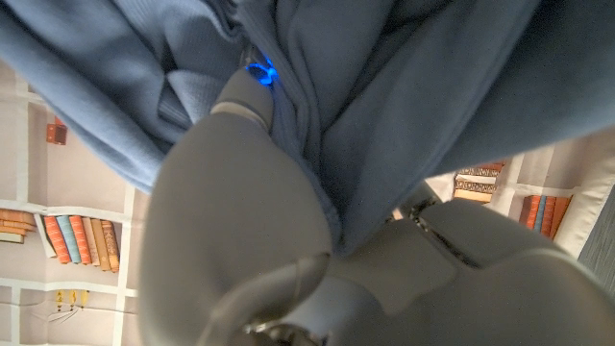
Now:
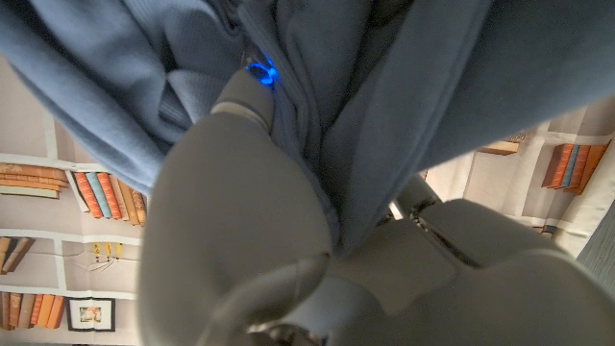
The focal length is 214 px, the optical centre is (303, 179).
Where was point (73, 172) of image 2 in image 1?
[43, 216]
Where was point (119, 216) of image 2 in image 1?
[89, 261]
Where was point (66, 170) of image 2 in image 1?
[36, 213]
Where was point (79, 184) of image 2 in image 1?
[48, 228]
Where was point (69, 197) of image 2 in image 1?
[35, 242]
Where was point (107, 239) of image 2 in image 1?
[72, 286]
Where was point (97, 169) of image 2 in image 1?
[70, 212]
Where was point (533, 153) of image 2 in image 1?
[505, 202]
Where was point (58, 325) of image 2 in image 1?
out of view
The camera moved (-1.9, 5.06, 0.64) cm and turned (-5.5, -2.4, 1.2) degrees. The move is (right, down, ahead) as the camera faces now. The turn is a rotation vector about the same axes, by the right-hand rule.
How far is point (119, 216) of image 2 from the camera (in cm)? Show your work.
In image 1: (89, 261)
Lens distortion: small, but non-square pixels can throw off triangulation
Estimated depth ≈ 50.4 cm
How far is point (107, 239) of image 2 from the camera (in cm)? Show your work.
In image 1: (72, 286)
Lens distortion: small, but non-square pixels can throw off triangulation
Estimated depth ≈ 51.1 cm
